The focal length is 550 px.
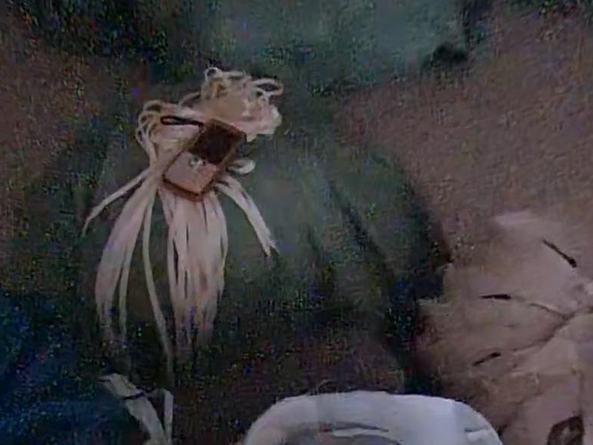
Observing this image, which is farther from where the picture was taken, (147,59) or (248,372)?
(147,59)

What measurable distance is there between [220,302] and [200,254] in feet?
0.211

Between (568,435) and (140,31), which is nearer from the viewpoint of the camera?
(568,435)

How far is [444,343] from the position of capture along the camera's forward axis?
68.0 centimetres

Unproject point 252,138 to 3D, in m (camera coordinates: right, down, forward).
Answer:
(-0.063, -0.110, 0.753)

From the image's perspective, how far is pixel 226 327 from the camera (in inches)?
25.52

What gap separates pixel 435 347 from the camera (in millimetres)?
679

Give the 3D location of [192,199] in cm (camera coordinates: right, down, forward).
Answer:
(-13.1, -2.8, 67.4)

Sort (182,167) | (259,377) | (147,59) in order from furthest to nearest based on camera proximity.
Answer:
1. (147,59)
2. (182,167)
3. (259,377)

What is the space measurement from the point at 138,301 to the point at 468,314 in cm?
39.8

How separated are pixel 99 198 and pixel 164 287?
5.61 inches

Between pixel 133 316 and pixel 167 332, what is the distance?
0.151 feet

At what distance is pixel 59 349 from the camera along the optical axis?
0.594 meters

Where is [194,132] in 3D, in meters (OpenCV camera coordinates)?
(-0.135, -0.115, 0.718)

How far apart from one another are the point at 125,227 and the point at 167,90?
0.957 ft

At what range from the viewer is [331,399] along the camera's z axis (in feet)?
1.488

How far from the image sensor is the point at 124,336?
0.620 m

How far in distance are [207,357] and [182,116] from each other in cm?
32.9

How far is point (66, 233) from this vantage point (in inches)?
25.46

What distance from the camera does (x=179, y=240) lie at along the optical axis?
668mm

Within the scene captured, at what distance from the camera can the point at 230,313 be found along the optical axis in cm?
65.5

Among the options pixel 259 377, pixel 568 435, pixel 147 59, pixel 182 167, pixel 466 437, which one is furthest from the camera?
pixel 147 59

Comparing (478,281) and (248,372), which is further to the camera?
(478,281)
